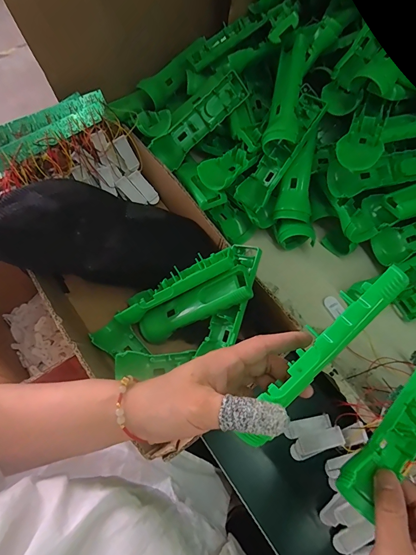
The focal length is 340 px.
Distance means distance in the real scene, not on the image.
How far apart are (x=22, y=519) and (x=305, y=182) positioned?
435 millimetres

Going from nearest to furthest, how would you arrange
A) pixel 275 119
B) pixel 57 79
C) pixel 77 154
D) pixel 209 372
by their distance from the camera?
pixel 209 372 < pixel 275 119 < pixel 77 154 < pixel 57 79

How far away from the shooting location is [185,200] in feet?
1.485

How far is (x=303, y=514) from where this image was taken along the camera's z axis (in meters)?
0.468

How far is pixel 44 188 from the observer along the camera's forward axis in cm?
43.1

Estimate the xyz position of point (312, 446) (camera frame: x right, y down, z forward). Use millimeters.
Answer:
(126, 203, 406)

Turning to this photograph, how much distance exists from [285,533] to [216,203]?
1.524ft

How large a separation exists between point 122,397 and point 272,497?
15.29 inches

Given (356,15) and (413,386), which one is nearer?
(413,386)

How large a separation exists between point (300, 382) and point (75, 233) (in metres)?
0.308

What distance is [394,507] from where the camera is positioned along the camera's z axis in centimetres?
25.1

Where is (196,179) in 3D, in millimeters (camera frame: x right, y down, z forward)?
(-17, -140, 485)

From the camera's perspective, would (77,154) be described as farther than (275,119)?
Yes

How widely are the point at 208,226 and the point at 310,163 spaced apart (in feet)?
0.518

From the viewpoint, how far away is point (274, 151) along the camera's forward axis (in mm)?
455

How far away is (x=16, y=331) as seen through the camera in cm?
99.9

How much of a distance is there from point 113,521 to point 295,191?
1.294ft

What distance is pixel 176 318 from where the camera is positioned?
430mm

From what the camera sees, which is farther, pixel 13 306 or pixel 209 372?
pixel 13 306

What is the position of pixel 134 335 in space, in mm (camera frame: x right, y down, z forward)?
(-96, 75, 439)

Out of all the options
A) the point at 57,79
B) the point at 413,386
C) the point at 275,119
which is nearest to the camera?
the point at 413,386

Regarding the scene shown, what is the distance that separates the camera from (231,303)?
15.30 inches

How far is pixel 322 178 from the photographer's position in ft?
1.515
